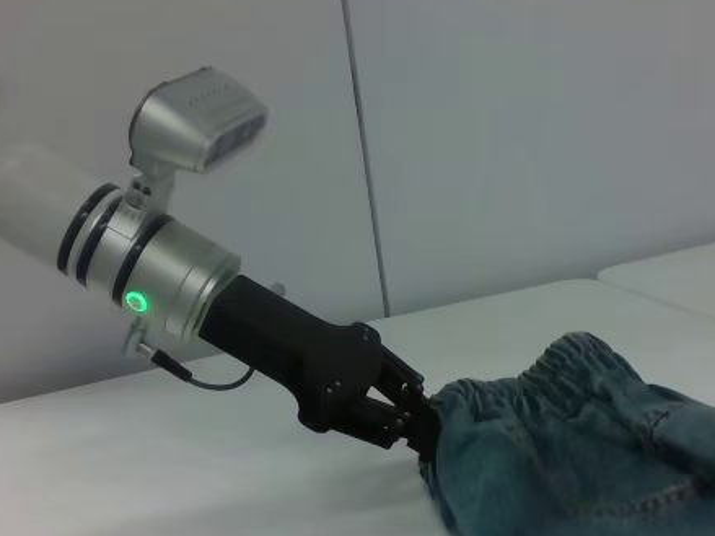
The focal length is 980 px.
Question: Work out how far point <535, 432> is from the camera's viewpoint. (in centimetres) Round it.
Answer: 56 centimetres.

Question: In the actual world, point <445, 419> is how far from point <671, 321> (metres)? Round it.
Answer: 0.31 metres.

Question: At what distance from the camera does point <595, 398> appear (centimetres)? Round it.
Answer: 58 centimetres.

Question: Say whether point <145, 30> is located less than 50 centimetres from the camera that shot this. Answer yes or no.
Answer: No.

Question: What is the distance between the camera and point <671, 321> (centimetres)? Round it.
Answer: 79 centimetres.

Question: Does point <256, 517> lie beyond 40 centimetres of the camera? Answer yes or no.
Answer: Yes.

